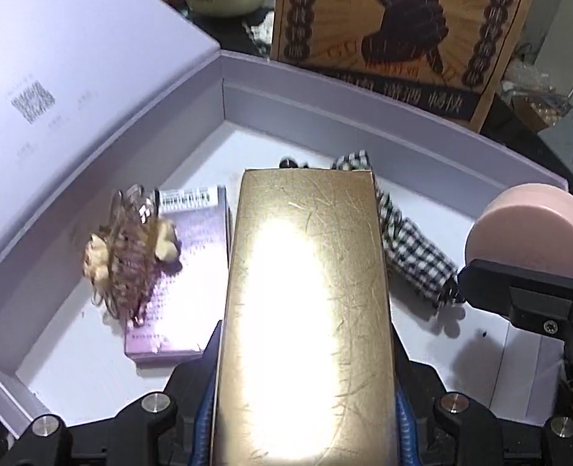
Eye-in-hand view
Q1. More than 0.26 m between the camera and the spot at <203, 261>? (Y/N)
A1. N.

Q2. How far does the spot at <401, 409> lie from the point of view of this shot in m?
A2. 0.08

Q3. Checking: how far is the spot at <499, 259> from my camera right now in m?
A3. 0.11

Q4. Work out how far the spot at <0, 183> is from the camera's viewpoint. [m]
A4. 0.13

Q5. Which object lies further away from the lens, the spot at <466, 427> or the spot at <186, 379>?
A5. spot at <186, 379>

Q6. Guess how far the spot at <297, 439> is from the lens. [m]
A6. 0.08

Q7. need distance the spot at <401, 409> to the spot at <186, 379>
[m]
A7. 0.05

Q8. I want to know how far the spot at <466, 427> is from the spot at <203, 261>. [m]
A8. 0.14

